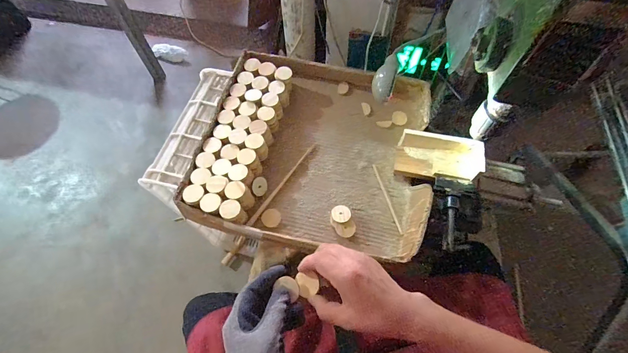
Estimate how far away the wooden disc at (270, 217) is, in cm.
58.3
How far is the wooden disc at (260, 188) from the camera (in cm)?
59.9
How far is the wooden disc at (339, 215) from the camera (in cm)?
57.1
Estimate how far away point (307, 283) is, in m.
0.410
